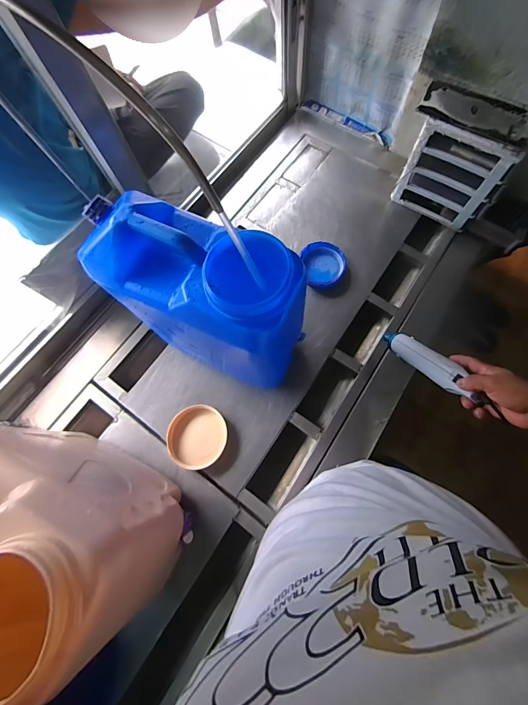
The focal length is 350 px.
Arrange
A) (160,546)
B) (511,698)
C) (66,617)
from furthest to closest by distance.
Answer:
(160,546) → (66,617) → (511,698)

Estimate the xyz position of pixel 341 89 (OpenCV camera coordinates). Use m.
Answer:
(0.245, -0.824, 0.948)

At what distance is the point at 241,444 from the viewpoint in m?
0.81

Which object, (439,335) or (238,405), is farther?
(439,335)

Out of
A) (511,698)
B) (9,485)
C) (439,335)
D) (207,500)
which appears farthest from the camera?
(439,335)

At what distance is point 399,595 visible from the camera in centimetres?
26.5

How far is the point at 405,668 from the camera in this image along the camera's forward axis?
0.22 meters

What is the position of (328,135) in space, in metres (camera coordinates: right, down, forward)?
(0.214, -0.721, 1.028)

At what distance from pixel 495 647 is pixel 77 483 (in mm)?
467

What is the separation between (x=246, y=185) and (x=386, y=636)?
103.7 cm

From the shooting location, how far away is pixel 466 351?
1491 millimetres

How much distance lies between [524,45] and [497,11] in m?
0.09

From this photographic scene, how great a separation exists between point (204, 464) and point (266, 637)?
52.0cm

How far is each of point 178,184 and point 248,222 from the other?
0.819ft

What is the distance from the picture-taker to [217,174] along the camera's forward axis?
3.099 ft

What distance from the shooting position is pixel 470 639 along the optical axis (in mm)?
211

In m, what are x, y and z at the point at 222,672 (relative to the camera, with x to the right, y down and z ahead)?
(-0.026, 0.217, 0.289)

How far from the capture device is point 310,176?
0.98 meters

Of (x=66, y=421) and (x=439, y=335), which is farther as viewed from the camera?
(x=439, y=335)

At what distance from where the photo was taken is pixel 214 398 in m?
0.84

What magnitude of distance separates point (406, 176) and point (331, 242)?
0.26 meters

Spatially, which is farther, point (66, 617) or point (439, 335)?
point (439, 335)

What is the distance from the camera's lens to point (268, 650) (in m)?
0.28
